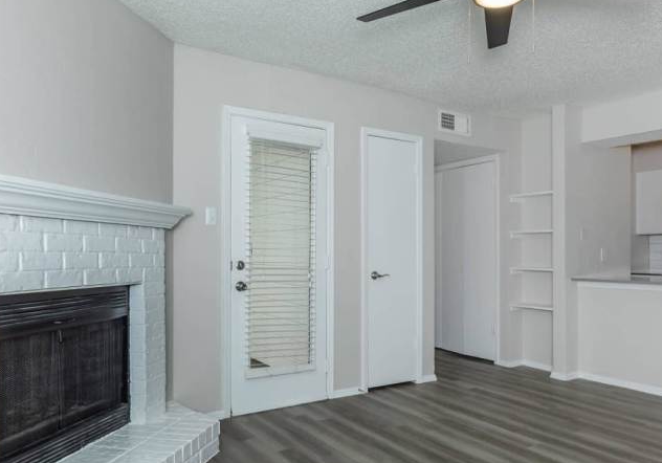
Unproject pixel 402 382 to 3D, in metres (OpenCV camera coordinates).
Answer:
(0.63, 1.32, 4.65)

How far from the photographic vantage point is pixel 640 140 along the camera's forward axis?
4660 mm

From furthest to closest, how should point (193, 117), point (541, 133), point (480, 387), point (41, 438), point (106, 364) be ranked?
1. point (541, 133)
2. point (480, 387)
3. point (193, 117)
4. point (106, 364)
5. point (41, 438)

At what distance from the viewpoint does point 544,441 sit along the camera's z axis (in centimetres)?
315

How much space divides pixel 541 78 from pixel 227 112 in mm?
2373

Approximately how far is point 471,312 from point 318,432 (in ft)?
9.26

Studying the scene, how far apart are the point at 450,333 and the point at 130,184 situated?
4023mm

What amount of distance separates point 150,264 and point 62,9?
4.49 ft

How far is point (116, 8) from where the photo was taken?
3.20 m

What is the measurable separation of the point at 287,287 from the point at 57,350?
1.70 m

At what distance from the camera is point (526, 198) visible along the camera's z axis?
5.44 metres

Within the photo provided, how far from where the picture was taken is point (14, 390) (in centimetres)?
250

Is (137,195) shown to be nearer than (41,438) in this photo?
No

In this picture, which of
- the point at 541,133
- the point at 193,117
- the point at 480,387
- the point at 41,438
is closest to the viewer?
the point at 41,438

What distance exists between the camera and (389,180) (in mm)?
4632

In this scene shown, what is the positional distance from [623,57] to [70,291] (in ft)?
12.1

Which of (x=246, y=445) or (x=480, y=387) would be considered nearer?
(x=246, y=445)

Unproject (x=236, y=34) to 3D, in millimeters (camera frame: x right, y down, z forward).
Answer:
(-575, -1232, 3571)

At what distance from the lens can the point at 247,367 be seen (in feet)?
12.9

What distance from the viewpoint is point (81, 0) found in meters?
2.94

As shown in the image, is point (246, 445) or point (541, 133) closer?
point (246, 445)

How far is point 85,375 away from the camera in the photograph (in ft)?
9.61

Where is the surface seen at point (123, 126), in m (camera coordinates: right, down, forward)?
(-1.14, -0.58, 3.24)
